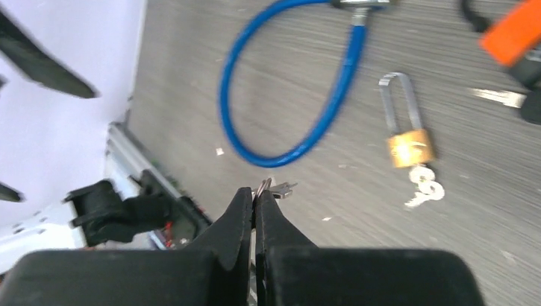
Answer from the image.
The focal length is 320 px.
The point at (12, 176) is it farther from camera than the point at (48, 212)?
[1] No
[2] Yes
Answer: [2]
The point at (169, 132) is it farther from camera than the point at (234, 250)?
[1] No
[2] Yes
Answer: [2]
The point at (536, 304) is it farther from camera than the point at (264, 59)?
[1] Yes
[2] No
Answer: [2]
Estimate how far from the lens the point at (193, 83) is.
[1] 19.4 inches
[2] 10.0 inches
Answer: [1]
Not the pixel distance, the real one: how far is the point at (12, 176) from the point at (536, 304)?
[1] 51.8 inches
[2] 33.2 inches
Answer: [2]
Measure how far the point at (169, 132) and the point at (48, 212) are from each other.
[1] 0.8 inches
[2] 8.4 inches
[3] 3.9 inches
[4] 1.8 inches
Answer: [2]
